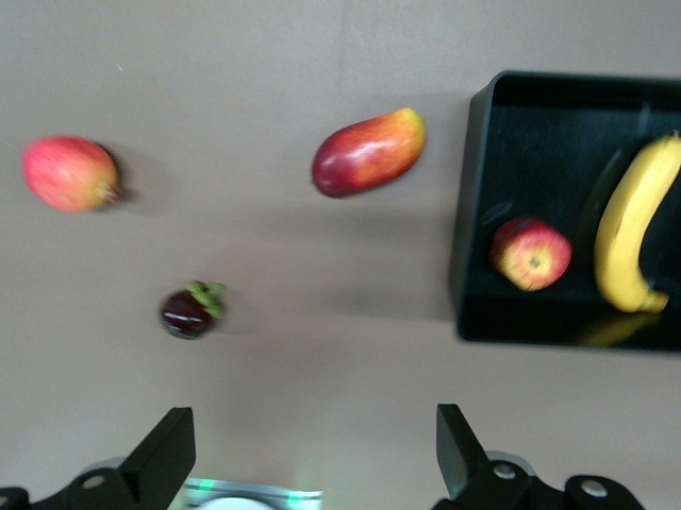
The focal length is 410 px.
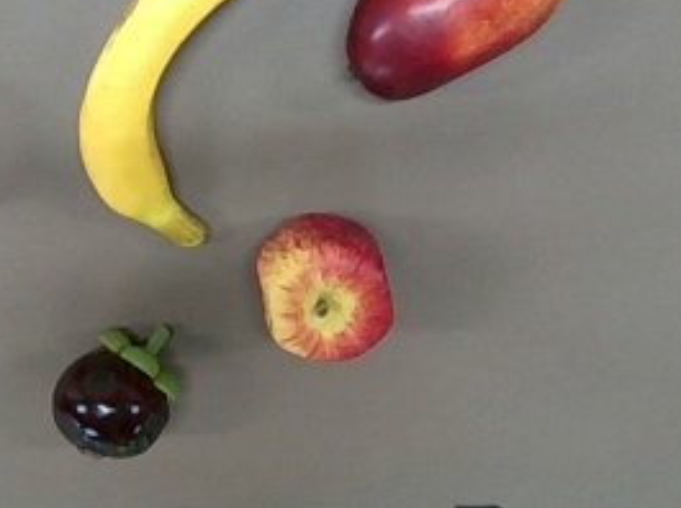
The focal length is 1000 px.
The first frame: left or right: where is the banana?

right

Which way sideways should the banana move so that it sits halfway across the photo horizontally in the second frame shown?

right

